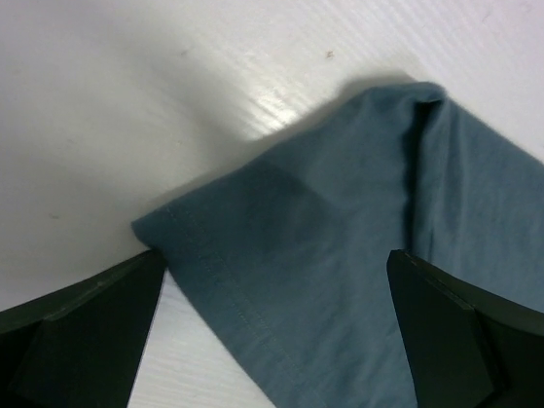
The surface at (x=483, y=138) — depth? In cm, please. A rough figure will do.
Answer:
The surface at (x=483, y=138) has a depth from the camera of 19 centimetres.
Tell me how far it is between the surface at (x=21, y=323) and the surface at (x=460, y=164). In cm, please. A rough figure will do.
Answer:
A straight line from the surface at (x=21, y=323) to the surface at (x=460, y=164) would be 19 centimetres long.
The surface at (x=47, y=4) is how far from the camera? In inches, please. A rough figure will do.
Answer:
The estimated depth of the surface at (x=47, y=4) from the camera is 5 inches.
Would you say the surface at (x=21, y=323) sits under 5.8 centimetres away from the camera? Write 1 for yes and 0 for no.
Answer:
0
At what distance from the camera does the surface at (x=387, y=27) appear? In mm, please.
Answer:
The range from the camera to the surface at (x=387, y=27) is 153 millimetres.
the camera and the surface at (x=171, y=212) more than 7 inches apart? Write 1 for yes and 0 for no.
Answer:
0
